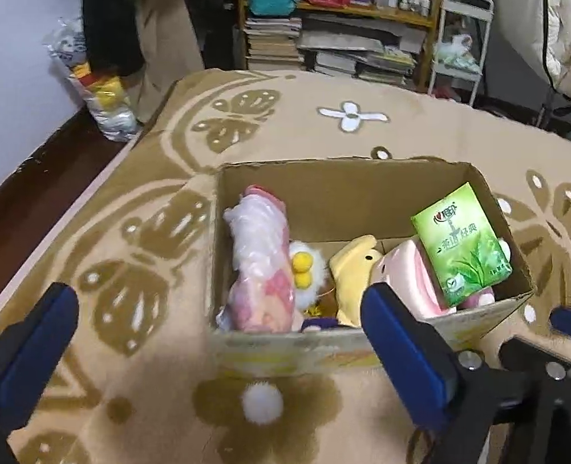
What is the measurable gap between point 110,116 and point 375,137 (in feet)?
3.288

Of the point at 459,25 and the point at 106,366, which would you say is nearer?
the point at 106,366

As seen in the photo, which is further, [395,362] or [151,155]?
[151,155]

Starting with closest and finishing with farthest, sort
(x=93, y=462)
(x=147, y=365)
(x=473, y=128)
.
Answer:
(x=93, y=462) → (x=147, y=365) → (x=473, y=128)

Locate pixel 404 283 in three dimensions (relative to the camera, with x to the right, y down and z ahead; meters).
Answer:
(0.088, 0.039, 0.249)

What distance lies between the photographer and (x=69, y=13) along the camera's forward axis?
881 millimetres

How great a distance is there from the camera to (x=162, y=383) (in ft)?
0.868

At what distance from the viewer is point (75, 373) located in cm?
26.5

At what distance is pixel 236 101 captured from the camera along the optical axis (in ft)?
1.884

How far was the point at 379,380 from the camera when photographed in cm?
28.8

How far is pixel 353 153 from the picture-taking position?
18.30 inches

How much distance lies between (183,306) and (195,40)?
104.4cm

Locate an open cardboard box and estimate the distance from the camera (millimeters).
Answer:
[345, 188], 314 millimeters

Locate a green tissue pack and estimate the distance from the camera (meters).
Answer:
(462, 254), 0.230 meters

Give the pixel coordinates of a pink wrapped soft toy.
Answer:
[259,265]

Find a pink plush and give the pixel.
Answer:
(402,277)

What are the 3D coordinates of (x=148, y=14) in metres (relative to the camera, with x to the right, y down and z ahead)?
(-0.420, -0.698, 0.913)

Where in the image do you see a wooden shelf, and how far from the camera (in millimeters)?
(391,13), 1019 millimeters

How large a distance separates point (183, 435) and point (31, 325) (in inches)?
8.56

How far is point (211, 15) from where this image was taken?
3.529 feet

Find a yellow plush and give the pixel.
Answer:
(356, 271)

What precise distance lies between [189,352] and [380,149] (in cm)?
36.3

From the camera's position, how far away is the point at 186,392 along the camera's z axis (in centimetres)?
26.3
